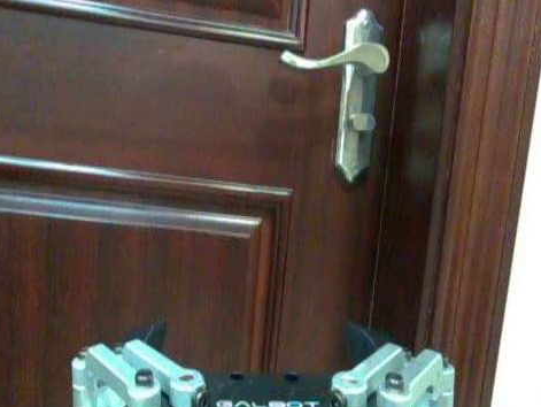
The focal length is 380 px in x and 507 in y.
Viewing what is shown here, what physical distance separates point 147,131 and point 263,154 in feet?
0.435

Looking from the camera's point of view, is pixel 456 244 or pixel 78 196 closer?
pixel 456 244

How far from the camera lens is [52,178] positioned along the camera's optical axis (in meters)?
0.394

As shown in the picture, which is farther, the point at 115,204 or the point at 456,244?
the point at 115,204

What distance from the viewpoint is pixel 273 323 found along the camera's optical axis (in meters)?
0.457

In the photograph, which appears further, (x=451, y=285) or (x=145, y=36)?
(x=145, y=36)

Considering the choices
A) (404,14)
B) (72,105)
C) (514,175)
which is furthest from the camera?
(404,14)

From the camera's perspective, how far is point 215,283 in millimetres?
439

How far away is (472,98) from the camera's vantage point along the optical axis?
0.352 m

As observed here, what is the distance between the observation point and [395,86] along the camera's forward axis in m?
0.444

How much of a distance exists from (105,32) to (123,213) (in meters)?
0.149

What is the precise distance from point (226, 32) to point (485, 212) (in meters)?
0.290

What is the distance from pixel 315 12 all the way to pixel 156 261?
280mm

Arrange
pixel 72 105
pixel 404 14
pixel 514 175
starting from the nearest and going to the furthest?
1. pixel 514 175
2. pixel 72 105
3. pixel 404 14

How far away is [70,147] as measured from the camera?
39.5cm

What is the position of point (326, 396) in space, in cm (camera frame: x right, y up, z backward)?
(2.0, -5.1, -13.4)

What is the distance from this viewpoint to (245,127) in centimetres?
42.7

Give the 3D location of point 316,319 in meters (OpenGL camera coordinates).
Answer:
(0.055, -0.106, -0.464)

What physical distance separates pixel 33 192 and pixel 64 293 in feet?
0.304

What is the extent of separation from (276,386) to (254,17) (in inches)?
13.81

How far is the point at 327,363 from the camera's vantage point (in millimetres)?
474

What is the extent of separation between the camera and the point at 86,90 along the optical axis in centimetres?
39.2

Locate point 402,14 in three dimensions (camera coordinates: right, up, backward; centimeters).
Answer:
(14.9, 16.2, -44.1)
